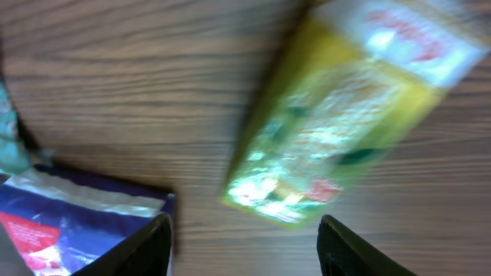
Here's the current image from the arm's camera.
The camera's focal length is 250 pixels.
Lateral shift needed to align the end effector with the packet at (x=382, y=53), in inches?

right by 2.0

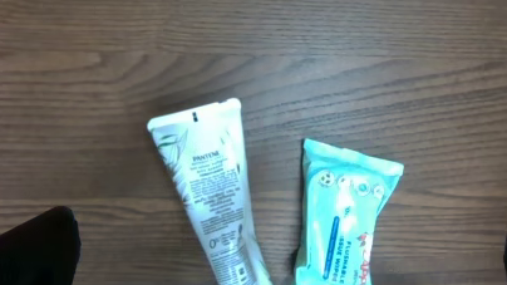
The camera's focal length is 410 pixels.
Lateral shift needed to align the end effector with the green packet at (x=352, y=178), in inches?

right by 2.3

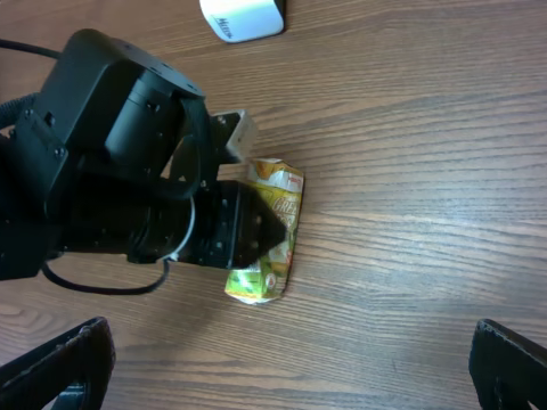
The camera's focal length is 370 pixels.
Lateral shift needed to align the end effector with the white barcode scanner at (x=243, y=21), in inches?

left by 2.2

